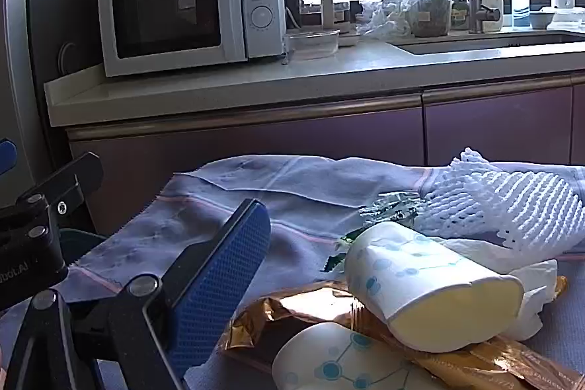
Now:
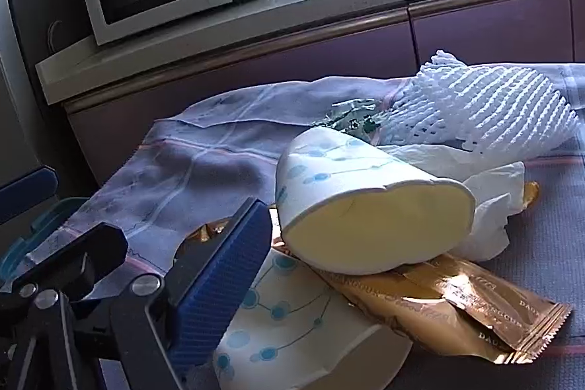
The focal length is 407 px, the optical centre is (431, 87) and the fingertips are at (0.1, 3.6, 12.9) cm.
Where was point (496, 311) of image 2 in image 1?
[545, 379]
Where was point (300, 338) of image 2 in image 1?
out of view
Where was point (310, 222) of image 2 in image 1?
[411, 313]
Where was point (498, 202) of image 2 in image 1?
[537, 293]
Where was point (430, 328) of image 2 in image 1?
out of view
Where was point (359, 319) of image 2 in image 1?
[439, 388]
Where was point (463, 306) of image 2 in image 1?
[522, 376]
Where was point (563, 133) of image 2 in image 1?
[581, 233]
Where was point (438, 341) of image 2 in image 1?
out of view
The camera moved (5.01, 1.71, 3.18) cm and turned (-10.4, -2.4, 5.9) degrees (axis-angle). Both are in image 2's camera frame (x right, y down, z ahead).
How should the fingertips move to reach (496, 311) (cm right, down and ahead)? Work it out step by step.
In image 1: (545, 379)
Lens distortion: too large to triangulate
Depth: about 14.2 cm
Right of the camera: about 2.6 cm
Down from the camera: about 8.8 cm
From the fingertips = (right, down, depth) - fingertips = (2.6, 8.8, 14.2) - (0.1, 3.6, 12.9) = (2.5, 5.2, 1.3) cm
Between the fingers? no
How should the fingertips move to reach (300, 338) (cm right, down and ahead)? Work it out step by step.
In image 1: out of view, so can't triangulate
Depth: about 12.6 cm
Right of the camera: about -4.9 cm
Down from the camera: about 9.5 cm
From the fingertips = (right, down, depth) - fingertips = (-4.9, 9.5, 12.6) - (0.1, 3.6, 12.9) = (-5.0, 5.9, -0.3) cm
Between the fingers? no
